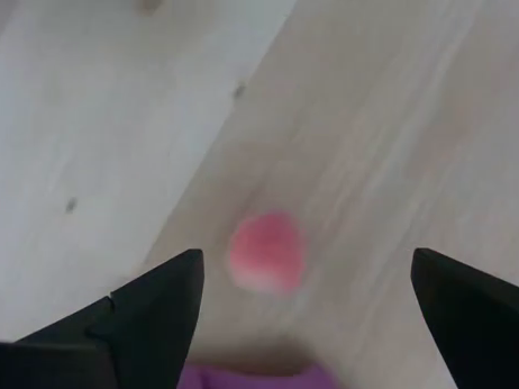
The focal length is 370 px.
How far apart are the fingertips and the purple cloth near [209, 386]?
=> Approx. 7.7 cm.
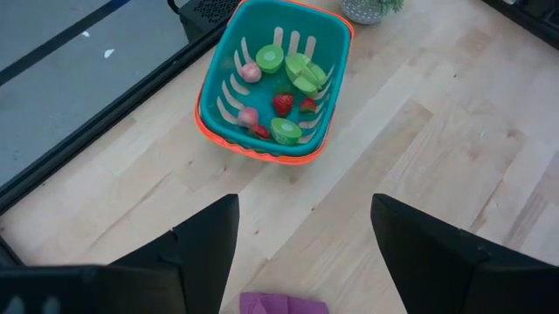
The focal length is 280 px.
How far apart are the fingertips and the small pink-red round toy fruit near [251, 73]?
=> Approx. 36.2 cm.
